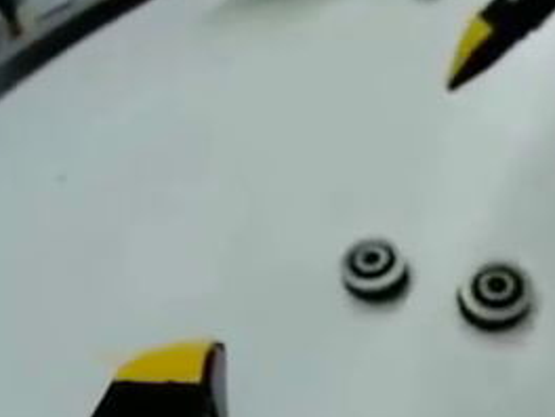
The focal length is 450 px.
Is the surface at (80, 401) nearer than 10 cm to the camera or not? Yes or no?
No
which one is more distant the surface at (160, 43) or the surface at (400, 184)
The surface at (160, 43)
Find the distance between the surface at (442, 344) and the camera.
Roughly 23.8 cm
I need the actual distance from the surface at (400, 184) to the surface at (87, 104), not the on-screen one.
Roughly 56.2 cm
Along the optical axis, what's the offset from the surface at (501, 64) to the surface at (87, 104)?
Roughly 26.4 cm
Report the depth value at the surface at (457, 331).
Roughly 24.0 cm
Checking: how far is the surface at (457, 331) from the surface at (80, 401)?
Roughly 26.4 cm
Distance, the surface at (442, 344) to the surface at (501, 64)?
Roughly 33.6 cm
